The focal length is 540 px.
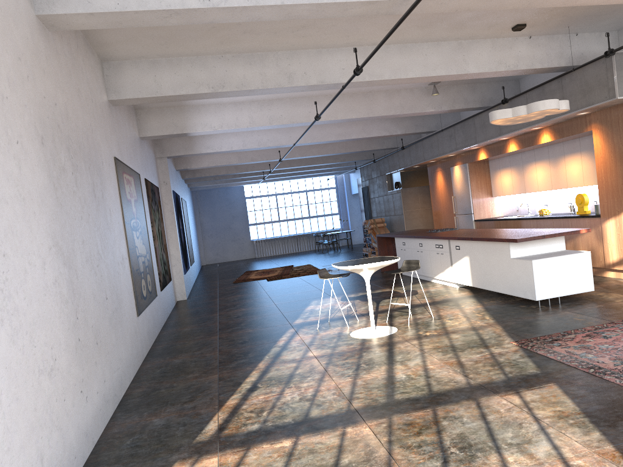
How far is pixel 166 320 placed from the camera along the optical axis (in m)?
10.3

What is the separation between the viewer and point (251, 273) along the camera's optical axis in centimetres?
1747

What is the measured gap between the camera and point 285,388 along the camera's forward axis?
5.15 metres

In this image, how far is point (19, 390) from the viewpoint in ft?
9.78

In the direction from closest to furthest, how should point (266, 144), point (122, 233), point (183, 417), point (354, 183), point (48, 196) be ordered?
1. point (48, 196)
2. point (183, 417)
3. point (122, 233)
4. point (266, 144)
5. point (354, 183)

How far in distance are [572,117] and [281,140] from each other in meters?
6.87

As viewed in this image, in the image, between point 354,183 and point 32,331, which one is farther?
point 354,183

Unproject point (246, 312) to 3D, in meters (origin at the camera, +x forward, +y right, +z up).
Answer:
(10.03, -1.63, -1.25)

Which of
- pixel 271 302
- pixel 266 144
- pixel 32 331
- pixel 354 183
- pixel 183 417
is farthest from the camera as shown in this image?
pixel 354 183

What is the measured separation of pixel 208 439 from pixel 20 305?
173 centimetres

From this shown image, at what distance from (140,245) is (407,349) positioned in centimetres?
450

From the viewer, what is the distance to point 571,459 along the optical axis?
315 centimetres

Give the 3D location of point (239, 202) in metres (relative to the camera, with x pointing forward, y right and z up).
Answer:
(26.11, -4.61, 2.06)

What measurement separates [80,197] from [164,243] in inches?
277

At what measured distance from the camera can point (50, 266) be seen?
150 inches

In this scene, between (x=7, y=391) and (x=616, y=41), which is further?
(x=616, y=41)

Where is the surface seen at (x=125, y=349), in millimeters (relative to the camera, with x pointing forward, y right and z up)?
(6012, -2336, -1169)

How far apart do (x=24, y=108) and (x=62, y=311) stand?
1.45 metres

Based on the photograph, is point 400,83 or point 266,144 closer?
point 400,83

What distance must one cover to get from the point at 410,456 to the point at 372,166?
16.3m

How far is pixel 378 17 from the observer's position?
22.1ft

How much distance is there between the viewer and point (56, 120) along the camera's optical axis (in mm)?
4502

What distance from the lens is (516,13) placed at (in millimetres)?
7238
